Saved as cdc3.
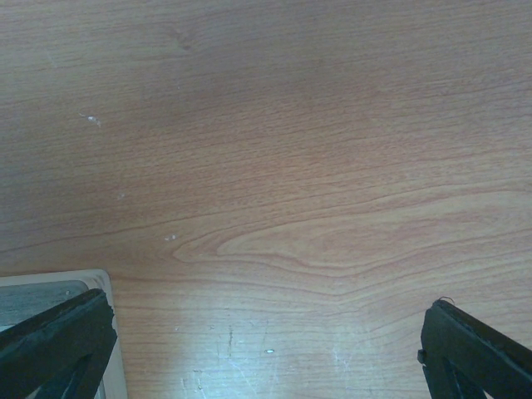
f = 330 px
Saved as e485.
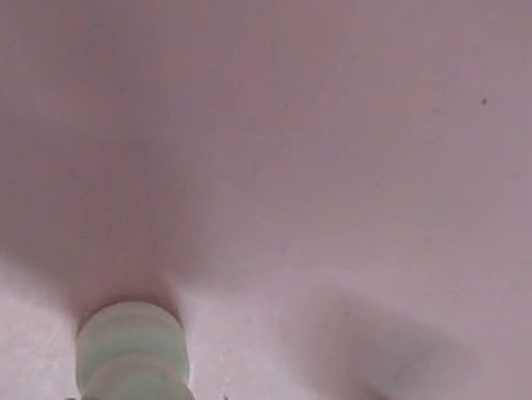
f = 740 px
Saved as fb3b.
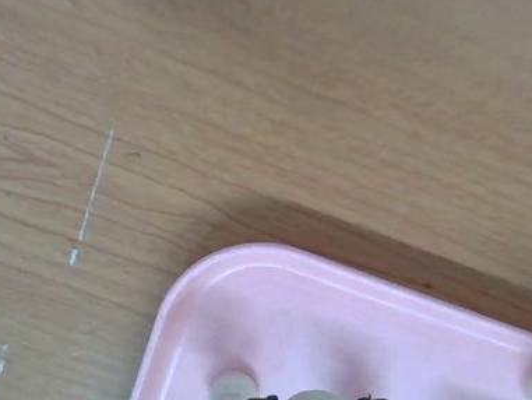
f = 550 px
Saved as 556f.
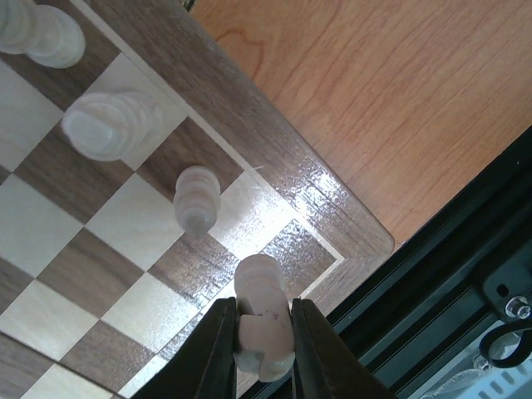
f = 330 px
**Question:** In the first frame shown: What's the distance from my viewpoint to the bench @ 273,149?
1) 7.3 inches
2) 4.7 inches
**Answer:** 1

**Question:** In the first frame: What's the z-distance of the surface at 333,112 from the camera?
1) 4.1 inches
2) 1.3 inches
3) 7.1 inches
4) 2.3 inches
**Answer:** 3

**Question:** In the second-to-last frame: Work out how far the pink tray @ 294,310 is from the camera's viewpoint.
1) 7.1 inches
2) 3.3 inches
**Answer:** 1

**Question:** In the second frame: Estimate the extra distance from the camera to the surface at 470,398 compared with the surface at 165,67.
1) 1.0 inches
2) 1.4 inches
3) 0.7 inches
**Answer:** 2

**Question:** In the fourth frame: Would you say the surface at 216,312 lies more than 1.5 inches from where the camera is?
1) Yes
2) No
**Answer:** 1

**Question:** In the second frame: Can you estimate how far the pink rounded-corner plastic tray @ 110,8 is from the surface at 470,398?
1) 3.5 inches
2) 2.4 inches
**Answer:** 1

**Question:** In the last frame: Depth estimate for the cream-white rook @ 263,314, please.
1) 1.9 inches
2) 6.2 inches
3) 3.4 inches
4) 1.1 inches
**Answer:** 3

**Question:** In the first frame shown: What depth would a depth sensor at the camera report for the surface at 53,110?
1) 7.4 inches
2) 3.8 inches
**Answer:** 1

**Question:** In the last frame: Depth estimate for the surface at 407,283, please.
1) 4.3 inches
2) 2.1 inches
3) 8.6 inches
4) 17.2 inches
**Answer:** 3

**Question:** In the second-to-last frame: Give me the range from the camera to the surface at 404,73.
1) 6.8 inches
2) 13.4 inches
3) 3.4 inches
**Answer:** 1

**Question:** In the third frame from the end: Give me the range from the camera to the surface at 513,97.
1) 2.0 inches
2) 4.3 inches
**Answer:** 2

